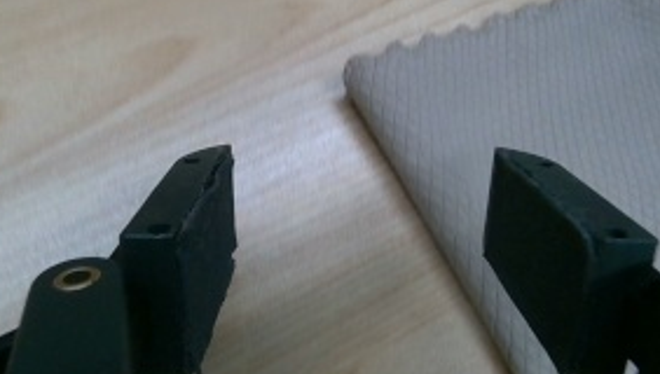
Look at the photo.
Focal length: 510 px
Operator: Let me check the distance from the cloth at (612, 132) to the spot at pixel (649, 155). Answer in a sentence.
Robot: The vector from the cloth at (612, 132) to the spot at pixel (649, 155) has a length of 1.2 centimeters.
Operator: how far is it the spot at pixel (588, 204) to the spot at pixel (658, 342)
Answer in a sentence.
Robot: distance from the spot at pixel (588, 204) to the spot at pixel (658, 342) is roughly 2.0 centimeters
Operator: What depth does the camera see the cloth at (612, 132) at? Answer in a sentence.
Robot: Seen from the camera, the cloth at (612, 132) lies at a depth of 15.1 centimeters.
Operator: How far do you reckon the spot at pixel (569, 15) is from the spot at pixel (272, 45)? Answer in a sentence.
Robot: The vector from the spot at pixel (569, 15) to the spot at pixel (272, 45) has a length of 9.8 centimeters.
